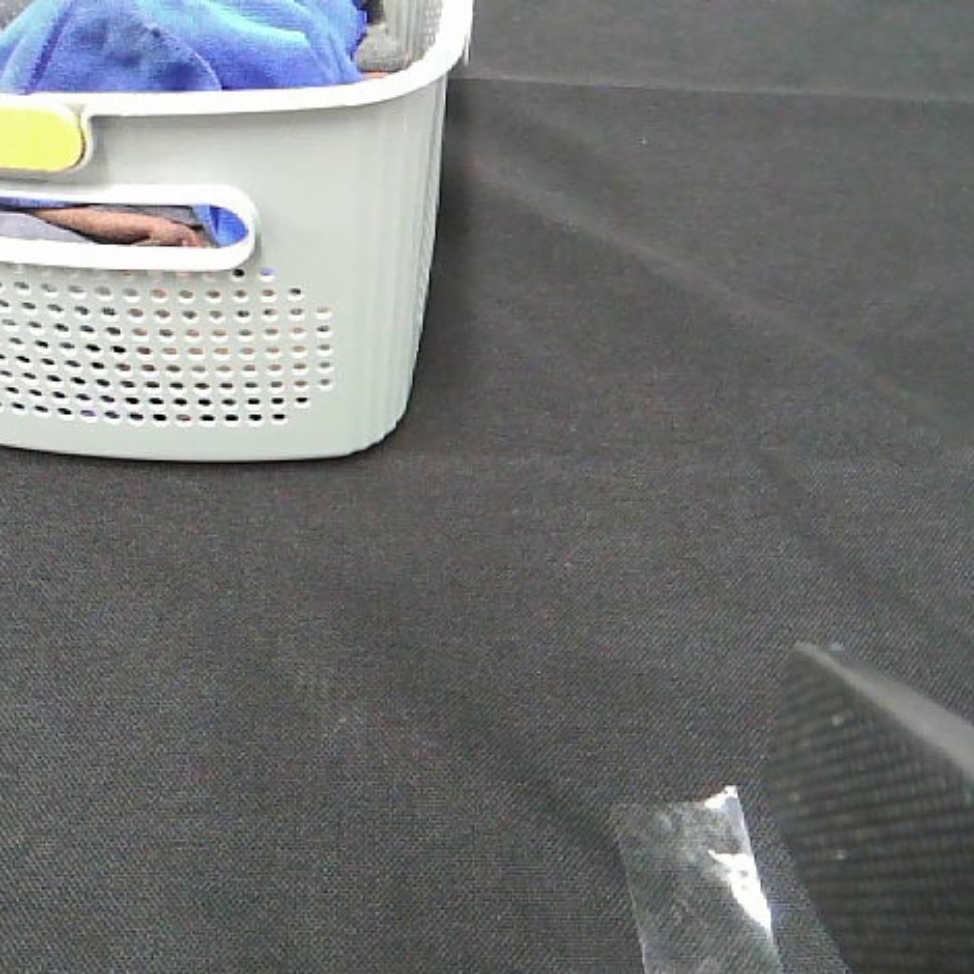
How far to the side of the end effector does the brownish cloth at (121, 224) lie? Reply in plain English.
To be in line with the brownish cloth at (121, 224), the fingertips should slide 11.5 cm left.

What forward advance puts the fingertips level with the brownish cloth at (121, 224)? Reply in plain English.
In the pointing direction, the distance still to close between the jaws and the brownish cloth at (121, 224) is 39.2 cm.

